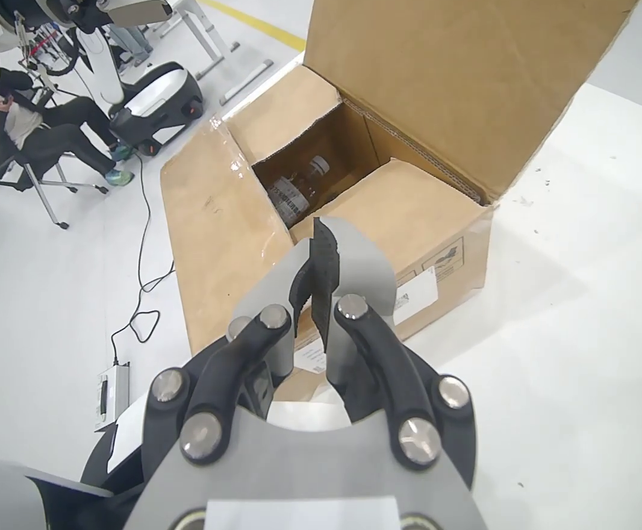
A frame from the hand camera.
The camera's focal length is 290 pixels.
How far is the surface at <179, 400> from where the picture was taken? (Unit: millimetres) 69 mm, roughly.
How far is the surface at <507, 404> from where the picture was taken? (Unit: millimetres) 267 mm, roughly.
How far is the surface at <82, 182> from where the picture was taken? (Unit: millimetres) 2258 mm, roughly.
How far is the surface at <193, 111> from where the picture was taken? (Unit: millimetres) 2022 mm, roughly.
How far is the surface at <254, 207> from where the picture was taken? (Unit: millimetres) 253 mm, roughly.
